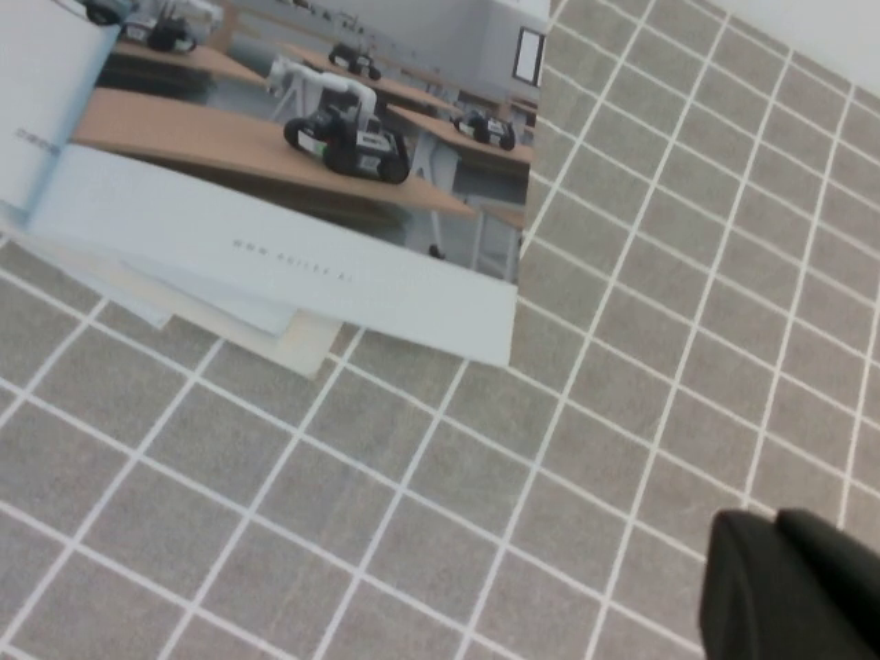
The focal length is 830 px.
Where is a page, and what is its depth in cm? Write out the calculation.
Pixel: (327, 164)
Opposite edges: (75, 131), (527, 183)
Size in the image = sqrt((527 - 75)^2 + (183 - 131)^2) = 455 px
Actual size ≈ 21.8 cm
Depth = focal length * actual size / size in the image = 830 * 21.8 / 455 = 39.8 cm
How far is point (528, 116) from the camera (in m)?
0.46
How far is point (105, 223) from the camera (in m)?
0.35
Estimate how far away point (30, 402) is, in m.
0.32
